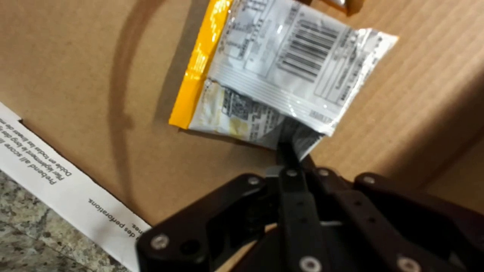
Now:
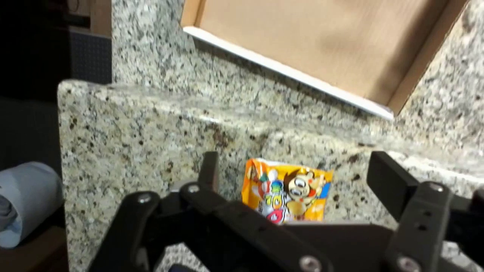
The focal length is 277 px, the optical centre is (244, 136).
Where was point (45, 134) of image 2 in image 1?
out of view
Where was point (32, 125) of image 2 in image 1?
out of view
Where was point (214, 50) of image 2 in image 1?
out of view
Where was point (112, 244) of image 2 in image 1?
on the gripper
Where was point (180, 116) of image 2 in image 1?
out of view
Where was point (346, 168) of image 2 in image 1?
out of view
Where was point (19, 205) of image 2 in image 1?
out of view
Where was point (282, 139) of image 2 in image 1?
out of view
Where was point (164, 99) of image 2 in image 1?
out of view
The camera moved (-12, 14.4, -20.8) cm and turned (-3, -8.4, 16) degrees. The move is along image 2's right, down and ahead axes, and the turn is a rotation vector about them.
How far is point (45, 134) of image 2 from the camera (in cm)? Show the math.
Match in image 1: out of view, so can't triangulate
Depth ≈ 158.6 cm
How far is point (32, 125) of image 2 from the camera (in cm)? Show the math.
Match in image 1: out of view, so can't triangulate
Depth ≈ 158.7 cm
